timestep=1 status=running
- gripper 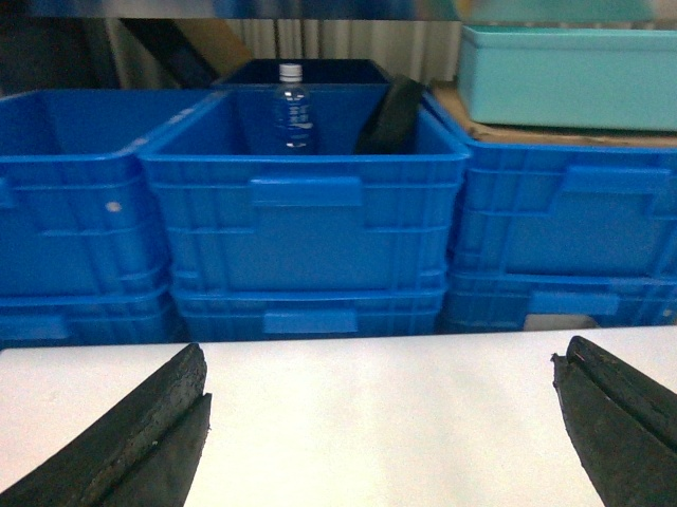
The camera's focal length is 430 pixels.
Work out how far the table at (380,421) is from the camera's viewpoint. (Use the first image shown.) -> Looks like 391 mm.
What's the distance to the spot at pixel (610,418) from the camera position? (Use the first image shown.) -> About 80 mm from the camera.
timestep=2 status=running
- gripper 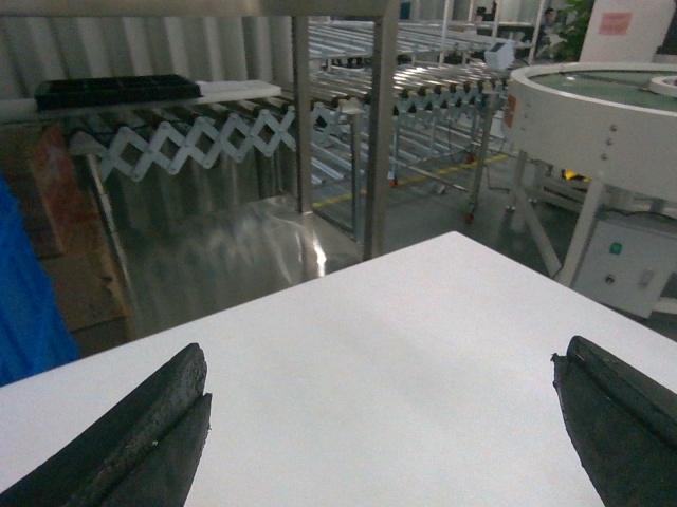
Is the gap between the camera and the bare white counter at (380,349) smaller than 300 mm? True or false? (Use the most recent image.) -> false
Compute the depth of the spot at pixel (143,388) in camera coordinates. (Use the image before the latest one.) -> 83 mm, roughly.
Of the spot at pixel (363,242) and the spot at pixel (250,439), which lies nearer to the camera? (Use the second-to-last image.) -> Pretty sure it's the spot at pixel (250,439).
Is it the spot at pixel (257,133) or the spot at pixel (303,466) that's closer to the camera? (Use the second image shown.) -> That's the spot at pixel (303,466).
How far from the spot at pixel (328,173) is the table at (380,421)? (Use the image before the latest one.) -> My estimate is 235 mm.
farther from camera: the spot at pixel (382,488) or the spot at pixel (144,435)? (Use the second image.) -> The farther one is the spot at pixel (382,488).
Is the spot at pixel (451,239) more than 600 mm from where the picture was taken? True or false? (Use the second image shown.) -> true
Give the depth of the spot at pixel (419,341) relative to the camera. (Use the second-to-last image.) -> Somewhere near 482 mm.
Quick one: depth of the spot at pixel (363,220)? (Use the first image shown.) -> Somewhere near 428 mm.
